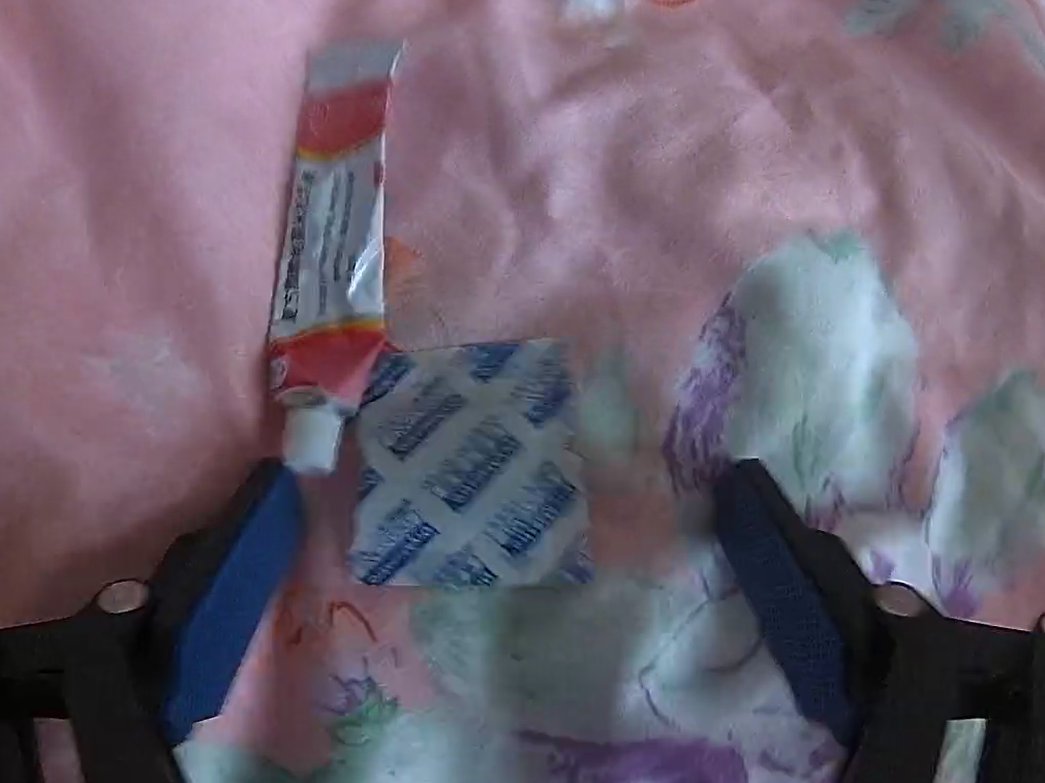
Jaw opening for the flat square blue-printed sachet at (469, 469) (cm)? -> Around 4.0 centimeters, I'd say.
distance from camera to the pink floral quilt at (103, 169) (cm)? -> 11.7 centimeters from the camera.
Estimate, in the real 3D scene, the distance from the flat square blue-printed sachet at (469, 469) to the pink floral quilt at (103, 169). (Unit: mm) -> Around 100 millimeters, point to point.
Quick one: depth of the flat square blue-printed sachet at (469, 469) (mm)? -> About 108 millimeters.
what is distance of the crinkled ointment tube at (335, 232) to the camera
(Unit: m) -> I'd say 0.117 meters.
